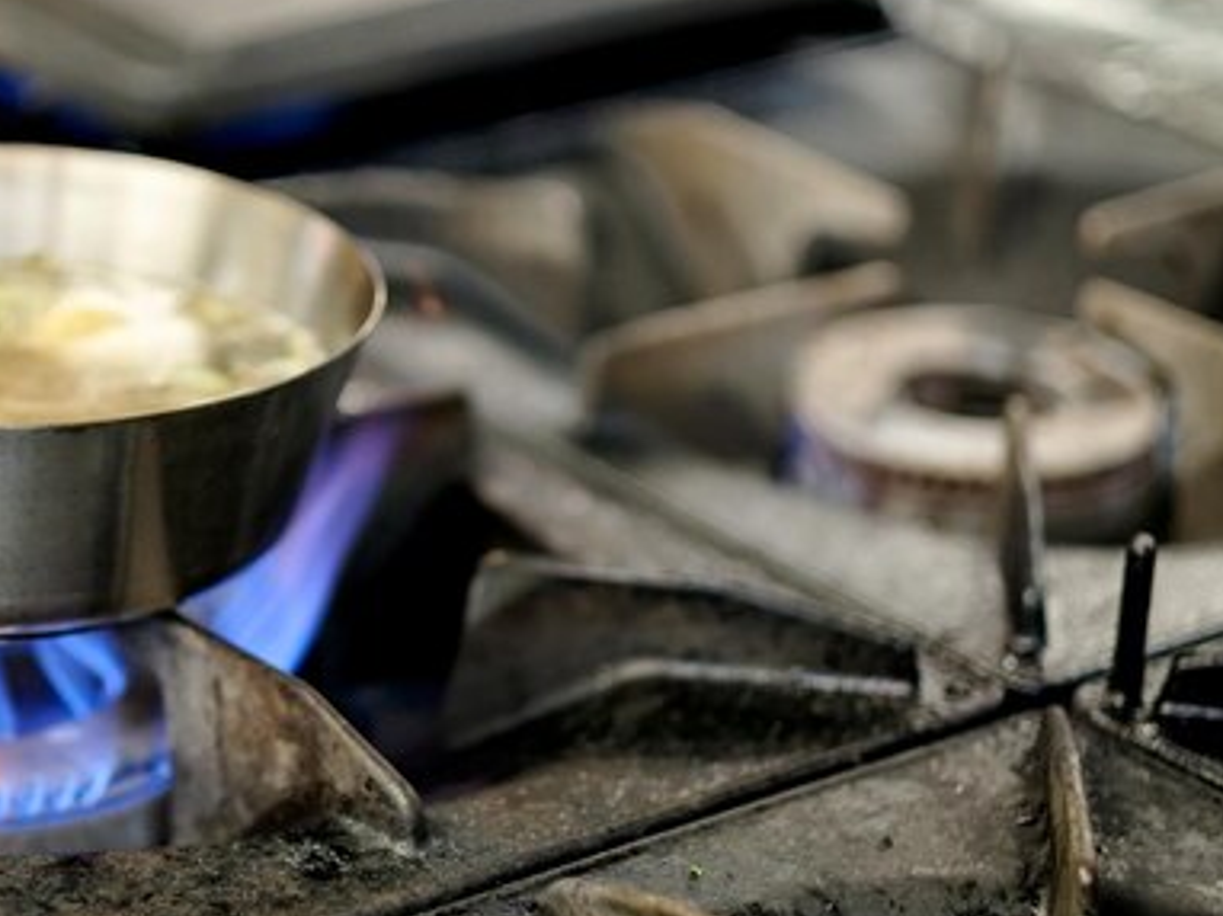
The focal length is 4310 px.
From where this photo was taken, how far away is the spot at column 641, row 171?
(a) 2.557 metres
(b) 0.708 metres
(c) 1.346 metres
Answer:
c
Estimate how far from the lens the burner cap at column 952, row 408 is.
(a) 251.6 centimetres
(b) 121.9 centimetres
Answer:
b
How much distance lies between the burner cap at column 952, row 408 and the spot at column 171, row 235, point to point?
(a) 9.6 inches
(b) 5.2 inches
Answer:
a
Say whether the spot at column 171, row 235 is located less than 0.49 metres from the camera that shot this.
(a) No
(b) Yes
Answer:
a
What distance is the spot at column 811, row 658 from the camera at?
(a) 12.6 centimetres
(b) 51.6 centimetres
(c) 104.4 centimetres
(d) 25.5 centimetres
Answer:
c
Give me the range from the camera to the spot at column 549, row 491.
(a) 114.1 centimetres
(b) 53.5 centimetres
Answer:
a
